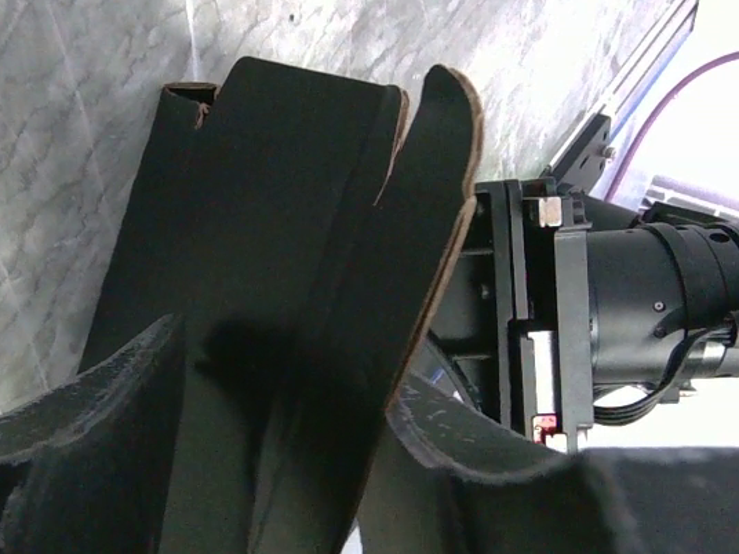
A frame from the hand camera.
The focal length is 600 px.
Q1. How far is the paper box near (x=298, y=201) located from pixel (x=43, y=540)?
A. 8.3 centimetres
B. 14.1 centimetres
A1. A

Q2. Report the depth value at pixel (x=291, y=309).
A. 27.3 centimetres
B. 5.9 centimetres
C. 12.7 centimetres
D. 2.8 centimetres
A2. C

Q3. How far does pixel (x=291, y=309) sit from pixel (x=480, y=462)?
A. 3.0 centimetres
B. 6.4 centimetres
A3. B

